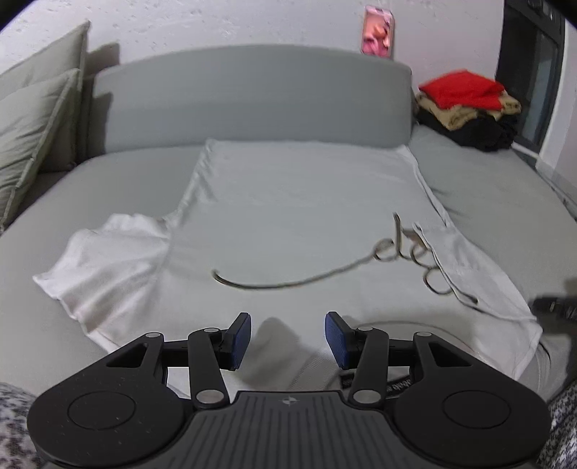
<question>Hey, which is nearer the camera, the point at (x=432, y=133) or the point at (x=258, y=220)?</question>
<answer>point at (x=258, y=220)</answer>
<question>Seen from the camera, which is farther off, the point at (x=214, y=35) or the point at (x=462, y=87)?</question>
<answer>point at (x=214, y=35)</answer>
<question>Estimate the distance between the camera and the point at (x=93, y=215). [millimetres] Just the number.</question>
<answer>310</answer>
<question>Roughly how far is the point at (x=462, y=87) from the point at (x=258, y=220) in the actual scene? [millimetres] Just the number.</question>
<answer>574</answer>
